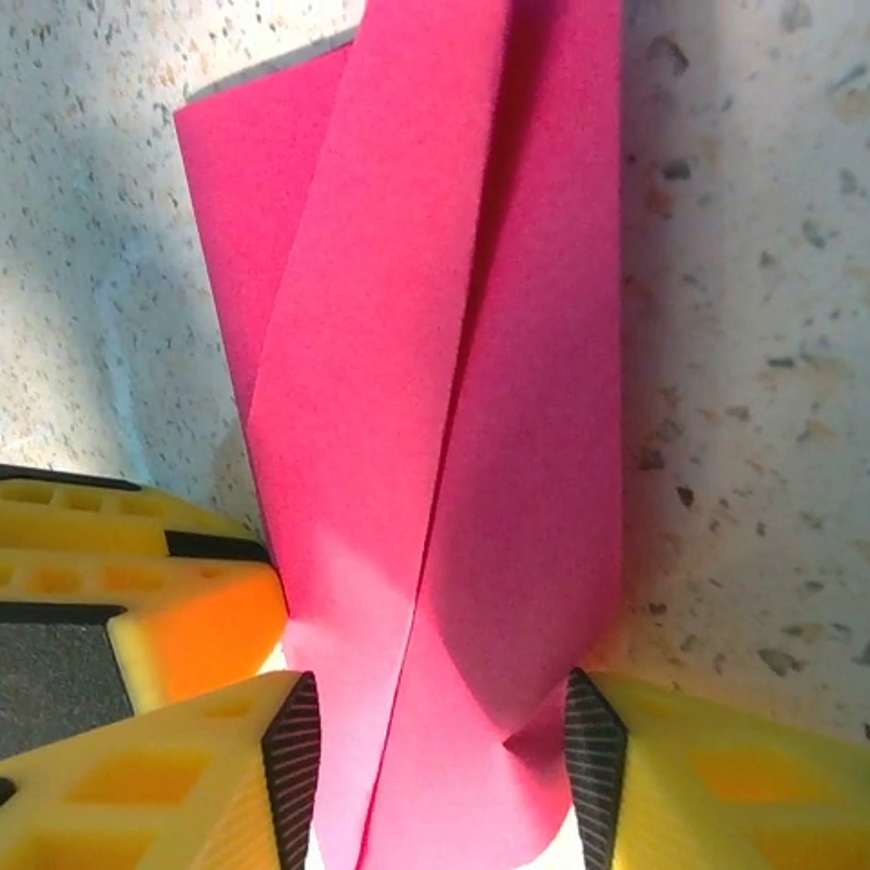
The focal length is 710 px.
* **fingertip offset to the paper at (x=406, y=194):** Left 0 cm, up 6 cm and forward 3 cm.
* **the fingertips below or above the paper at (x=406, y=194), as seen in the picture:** Below.
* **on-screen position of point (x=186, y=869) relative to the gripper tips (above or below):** Below.
